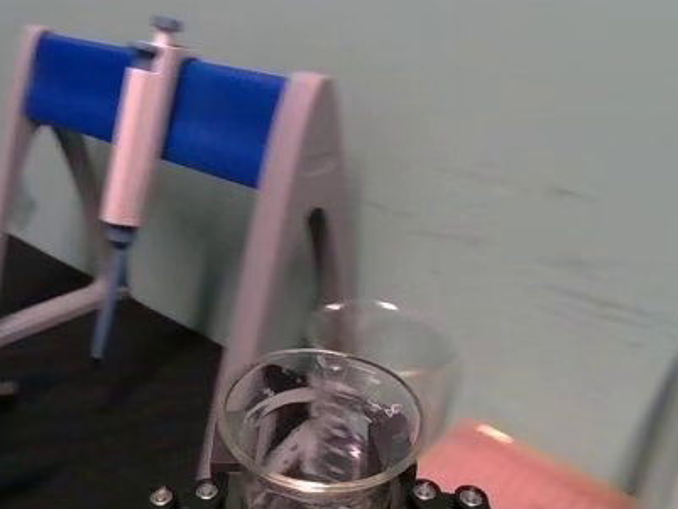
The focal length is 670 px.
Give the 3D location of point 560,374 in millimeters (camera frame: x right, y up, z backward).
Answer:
(138, -75, -434)

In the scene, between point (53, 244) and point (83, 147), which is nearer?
point (83, 147)

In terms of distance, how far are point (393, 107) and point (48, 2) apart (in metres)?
0.406

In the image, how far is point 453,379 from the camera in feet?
1.578

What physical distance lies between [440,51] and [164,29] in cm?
17.4

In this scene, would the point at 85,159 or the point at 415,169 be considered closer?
the point at 415,169

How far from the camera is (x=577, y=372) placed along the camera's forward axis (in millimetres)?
428

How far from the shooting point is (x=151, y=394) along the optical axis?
1.740 ft

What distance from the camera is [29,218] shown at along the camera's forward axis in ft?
2.496

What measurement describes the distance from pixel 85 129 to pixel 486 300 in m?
0.311

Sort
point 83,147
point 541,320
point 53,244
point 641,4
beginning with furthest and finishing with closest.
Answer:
point 53,244, point 83,147, point 541,320, point 641,4

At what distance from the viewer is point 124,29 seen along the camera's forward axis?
58.2 centimetres

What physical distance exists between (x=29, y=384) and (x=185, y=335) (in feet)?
0.485

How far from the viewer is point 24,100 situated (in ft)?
1.678

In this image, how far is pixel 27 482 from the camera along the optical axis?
0.424m

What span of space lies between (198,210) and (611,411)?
36.1 cm

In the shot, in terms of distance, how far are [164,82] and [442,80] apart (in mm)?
176

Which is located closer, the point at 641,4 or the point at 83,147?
the point at 641,4

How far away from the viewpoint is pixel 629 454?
42.2cm

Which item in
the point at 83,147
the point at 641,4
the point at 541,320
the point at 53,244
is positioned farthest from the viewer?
the point at 53,244

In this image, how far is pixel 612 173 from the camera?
1.259ft

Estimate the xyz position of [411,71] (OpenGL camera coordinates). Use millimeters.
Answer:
(47, 119, -435)

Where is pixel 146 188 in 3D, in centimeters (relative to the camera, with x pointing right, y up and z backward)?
(-12.7, 4.3, -42.7)
